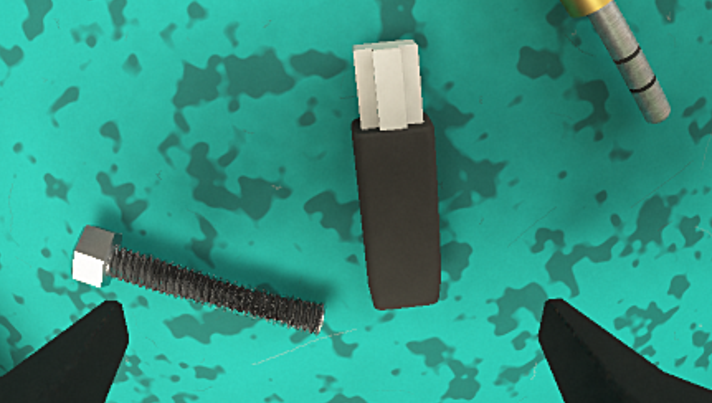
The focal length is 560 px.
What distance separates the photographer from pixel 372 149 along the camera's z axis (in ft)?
0.332

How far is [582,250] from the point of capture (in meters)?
0.126

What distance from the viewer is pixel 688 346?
0.142 m

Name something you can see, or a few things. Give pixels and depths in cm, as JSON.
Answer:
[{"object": "bolt", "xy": [111, 260], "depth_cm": 11.4}, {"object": "plug", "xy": [397, 177], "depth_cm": 10.4}]

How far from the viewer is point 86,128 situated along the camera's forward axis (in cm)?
11.0

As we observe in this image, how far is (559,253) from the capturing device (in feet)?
0.414

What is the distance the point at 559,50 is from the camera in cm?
10.6

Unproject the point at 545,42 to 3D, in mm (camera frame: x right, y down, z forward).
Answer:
(39, -32, 105)

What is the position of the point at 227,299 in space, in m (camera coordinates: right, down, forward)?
(-0.028, 0.022, 0.118)

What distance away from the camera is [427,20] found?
0.339ft

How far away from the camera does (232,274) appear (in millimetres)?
126
